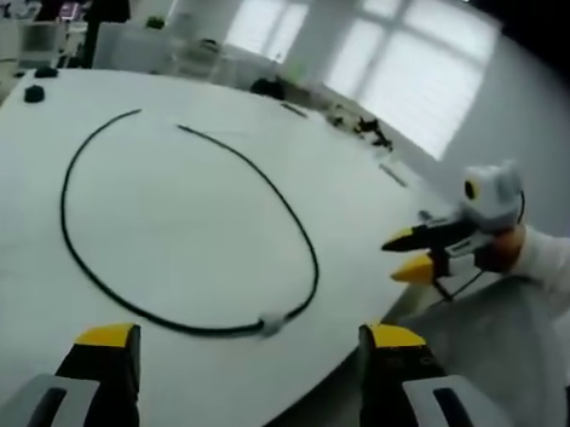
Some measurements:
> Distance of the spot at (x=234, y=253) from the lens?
33.8 centimeters
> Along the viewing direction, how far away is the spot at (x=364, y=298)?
39.2 centimeters
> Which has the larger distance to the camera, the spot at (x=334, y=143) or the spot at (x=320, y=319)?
the spot at (x=334, y=143)
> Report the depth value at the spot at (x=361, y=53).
231.4 centimeters
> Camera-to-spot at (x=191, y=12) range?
395.7 centimeters
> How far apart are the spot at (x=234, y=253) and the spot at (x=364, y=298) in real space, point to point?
22.5 centimeters
